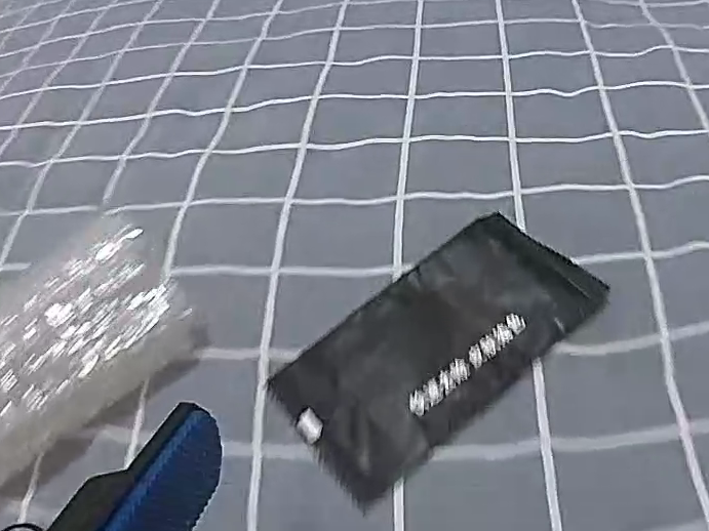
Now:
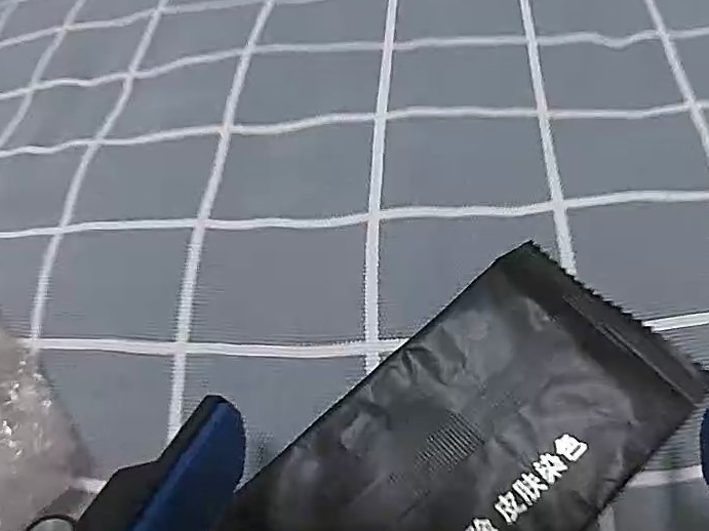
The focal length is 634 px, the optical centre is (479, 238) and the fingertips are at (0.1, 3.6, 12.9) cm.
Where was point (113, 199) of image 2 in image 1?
[225, 183]
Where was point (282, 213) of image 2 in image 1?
[339, 196]
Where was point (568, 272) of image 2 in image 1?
[521, 230]
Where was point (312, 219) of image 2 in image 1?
[358, 199]
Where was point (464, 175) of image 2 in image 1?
[456, 177]
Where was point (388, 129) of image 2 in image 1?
[409, 149]
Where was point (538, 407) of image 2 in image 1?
[496, 301]
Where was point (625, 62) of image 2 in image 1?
[573, 105]
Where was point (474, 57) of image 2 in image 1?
[469, 104]
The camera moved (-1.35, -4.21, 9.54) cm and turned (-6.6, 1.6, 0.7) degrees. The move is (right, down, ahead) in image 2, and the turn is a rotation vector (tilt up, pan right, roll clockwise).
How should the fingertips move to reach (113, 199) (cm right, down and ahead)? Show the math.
Match in image 1: (225, 183)
Lens distortion: large, but it has little effect on this depth
With the camera's turn undone = (225, 183) rotated by (6.6, -1.6, -0.7) degrees = (199, 111)
Disparity in y = 111 - 199 = -88 px
Pixels from centre = 111 - 238 = -127 px
Depth = (focal length * move down - pixels from centre * move ahead) / disparity = (634 * (-4.21) - (-127) * 9.54) / (-88) = (-2669.14 - (-1211.58)) / (-88) = -1457.56 / (-88) = 16.6 cm
Right of the camera: about -10.9 cm
Down from the camera: about -1.2 cm
Offset = (right, down, depth) - fingertips = (-10.9, -1.2, 16.6) - (0.1, 3.6, 12.9) = (-11.0, -4.8, 3.7) cm
Between the fingers? no
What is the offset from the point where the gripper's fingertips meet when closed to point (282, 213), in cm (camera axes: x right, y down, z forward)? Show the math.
Match in image 1: (339, 196)
Lens distortion: small
With the camera's turn undone = (339, 196) rotated by (6.6, -1.6, -0.7) degrees = (317, 123)
Disparity in y = 123 - 213 = -90 px
Pixels from centre = 123 - 238 = -115 px
Depth = (focal length * move down - pixels from centre * move ahead) / disparity = (634 * (-4.21) - (-115) * 9.54) / (-90) = (-2669.14 - (-1097.1)) / (-90) = -1572.04 / (-90) = 17.5 cm
Right of the camera: about -5.6 cm
Down from the camera: about -0.7 cm
Offset = (right, down, depth) - fingertips = (-5.6, -0.7, 17.5) - (0.1, 3.6, 12.9) = (-5.7, -4.3, 4.6) cm
Between the fingers? no
